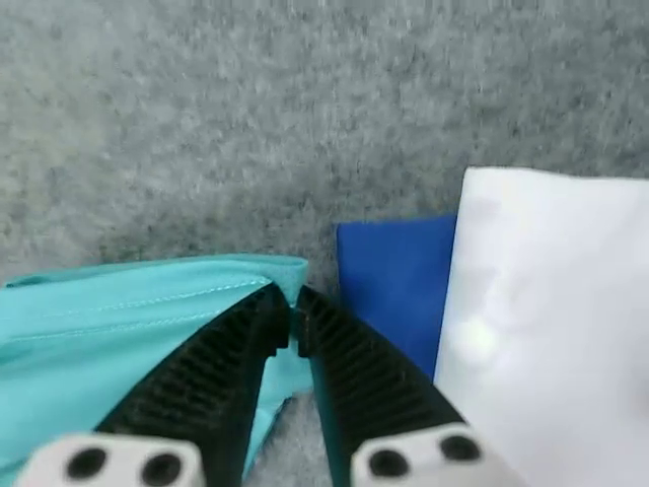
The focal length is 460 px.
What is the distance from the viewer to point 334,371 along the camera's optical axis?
0.102 meters

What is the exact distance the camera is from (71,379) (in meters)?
0.155

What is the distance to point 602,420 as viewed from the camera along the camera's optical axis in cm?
14.9

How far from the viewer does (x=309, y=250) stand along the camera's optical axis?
174 mm

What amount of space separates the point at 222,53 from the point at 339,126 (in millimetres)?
50

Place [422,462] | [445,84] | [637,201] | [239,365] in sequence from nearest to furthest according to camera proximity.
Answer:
[422,462] < [239,365] < [637,201] < [445,84]

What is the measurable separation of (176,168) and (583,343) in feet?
0.497

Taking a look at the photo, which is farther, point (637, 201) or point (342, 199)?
point (342, 199)

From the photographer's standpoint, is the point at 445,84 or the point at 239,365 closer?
the point at 239,365

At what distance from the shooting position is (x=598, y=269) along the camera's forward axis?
0.476 feet

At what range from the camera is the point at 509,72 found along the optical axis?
0.166 metres

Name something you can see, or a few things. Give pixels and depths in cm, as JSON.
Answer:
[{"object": "blue shirt", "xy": [390, 285], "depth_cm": 16.3}]

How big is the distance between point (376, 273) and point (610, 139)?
9.8 centimetres

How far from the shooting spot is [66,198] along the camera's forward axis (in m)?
0.175

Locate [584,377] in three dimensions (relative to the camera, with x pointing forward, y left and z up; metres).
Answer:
(0.148, -0.085, -0.045)

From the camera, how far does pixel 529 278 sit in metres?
0.147

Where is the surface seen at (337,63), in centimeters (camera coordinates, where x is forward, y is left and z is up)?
(16.7, -0.7, 6.3)

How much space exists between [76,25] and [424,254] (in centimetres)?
15.0
